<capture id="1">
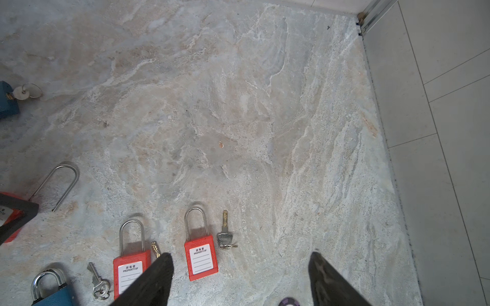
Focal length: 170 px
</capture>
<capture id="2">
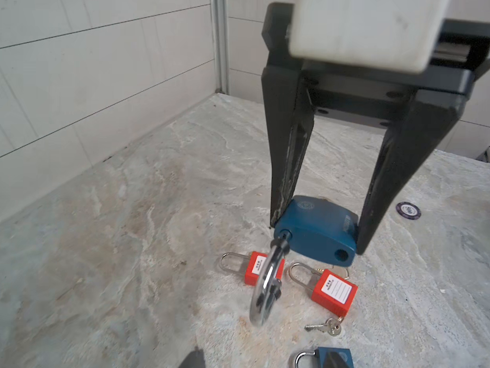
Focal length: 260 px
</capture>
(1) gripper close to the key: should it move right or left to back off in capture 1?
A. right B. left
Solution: A
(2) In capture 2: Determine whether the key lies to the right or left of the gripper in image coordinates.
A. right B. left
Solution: A
